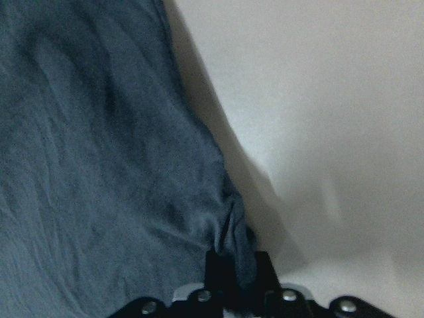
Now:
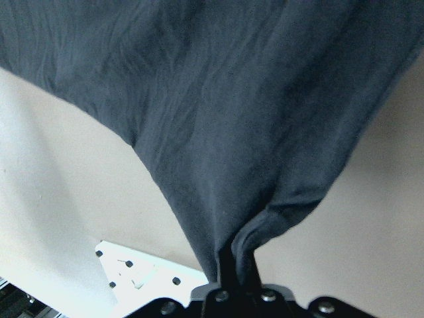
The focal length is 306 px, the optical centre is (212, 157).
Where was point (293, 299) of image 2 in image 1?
on the gripper
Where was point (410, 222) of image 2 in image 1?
out of view
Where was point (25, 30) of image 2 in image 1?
out of view
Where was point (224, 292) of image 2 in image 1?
on the gripper
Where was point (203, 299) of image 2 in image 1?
on the gripper
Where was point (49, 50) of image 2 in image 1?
out of view
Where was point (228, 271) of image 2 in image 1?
on the gripper
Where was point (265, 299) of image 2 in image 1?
on the gripper
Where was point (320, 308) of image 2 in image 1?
on the gripper
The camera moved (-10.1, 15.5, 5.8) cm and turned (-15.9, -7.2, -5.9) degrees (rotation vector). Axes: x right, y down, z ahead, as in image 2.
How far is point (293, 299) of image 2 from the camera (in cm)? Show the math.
Same point in image 1: it moves with the camera, so can't triangulate
Depth ~ 10.7 cm
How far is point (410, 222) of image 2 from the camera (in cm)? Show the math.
Same point in image 1: out of view, so can't triangulate
Depth ~ 18.5 cm
